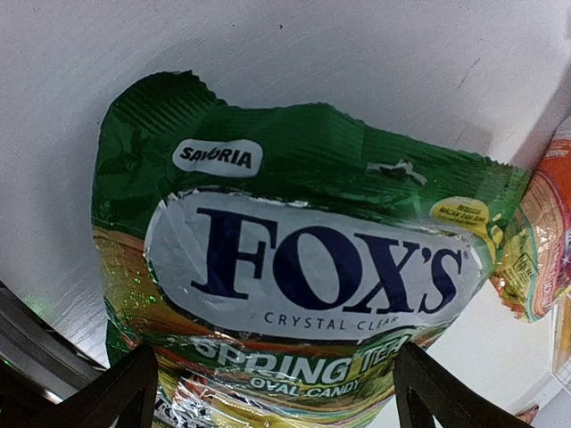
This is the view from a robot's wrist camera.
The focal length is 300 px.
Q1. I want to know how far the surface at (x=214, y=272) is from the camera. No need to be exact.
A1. 6 centimeters

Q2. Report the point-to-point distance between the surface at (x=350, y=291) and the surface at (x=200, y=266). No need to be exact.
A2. 4 centimeters

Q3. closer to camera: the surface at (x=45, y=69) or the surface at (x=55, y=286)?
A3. the surface at (x=45, y=69)

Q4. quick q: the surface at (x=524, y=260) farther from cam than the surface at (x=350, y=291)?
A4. yes

